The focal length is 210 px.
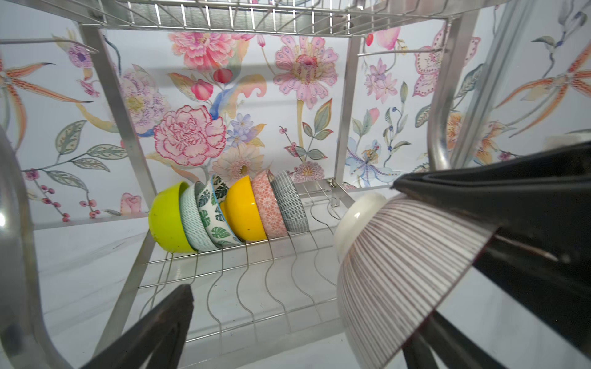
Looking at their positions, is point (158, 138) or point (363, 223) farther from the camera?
point (158, 138)

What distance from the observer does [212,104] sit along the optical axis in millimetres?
463

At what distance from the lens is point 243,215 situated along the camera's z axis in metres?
0.321

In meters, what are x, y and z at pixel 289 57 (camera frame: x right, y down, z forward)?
(-0.007, -0.252, 0.455)

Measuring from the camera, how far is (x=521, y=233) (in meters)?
0.064

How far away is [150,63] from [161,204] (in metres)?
0.286

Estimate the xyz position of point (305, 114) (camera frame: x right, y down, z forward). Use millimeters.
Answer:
(33, -152, 518)

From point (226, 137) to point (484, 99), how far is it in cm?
68.2

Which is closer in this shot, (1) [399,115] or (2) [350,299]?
(2) [350,299]

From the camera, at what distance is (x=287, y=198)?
0.334 metres

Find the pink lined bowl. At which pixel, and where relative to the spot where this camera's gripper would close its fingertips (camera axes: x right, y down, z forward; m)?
[399,271], offset (0.044, -0.017, -0.011)

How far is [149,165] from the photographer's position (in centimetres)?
48.5

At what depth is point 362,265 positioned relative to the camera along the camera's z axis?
0.098 metres

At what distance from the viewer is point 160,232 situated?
29.4 centimetres

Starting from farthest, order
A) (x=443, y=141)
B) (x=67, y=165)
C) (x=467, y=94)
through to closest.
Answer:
(x=467, y=94)
(x=67, y=165)
(x=443, y=141)

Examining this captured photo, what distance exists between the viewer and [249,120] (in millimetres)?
495

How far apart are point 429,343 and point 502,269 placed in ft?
0.112

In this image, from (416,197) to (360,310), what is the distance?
0.179 ft
